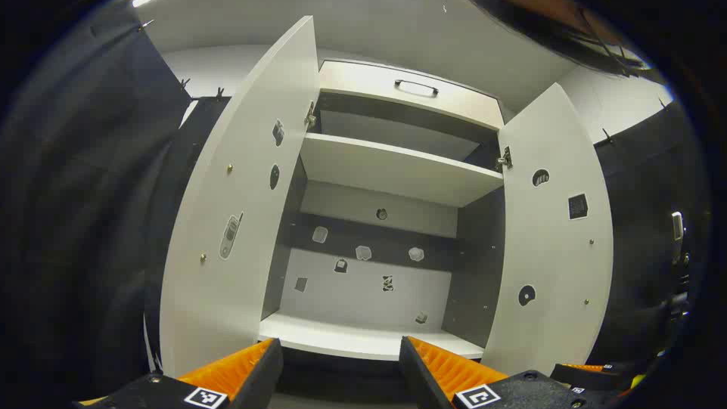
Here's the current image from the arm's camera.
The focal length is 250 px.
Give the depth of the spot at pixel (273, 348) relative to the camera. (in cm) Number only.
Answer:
11.7
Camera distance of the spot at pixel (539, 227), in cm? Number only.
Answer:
34.8
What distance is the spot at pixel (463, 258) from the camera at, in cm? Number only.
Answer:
63.9
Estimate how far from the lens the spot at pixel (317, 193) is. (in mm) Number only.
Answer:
703
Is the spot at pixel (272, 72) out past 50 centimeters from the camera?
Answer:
no
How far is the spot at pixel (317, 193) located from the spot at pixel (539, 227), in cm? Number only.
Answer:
58.0
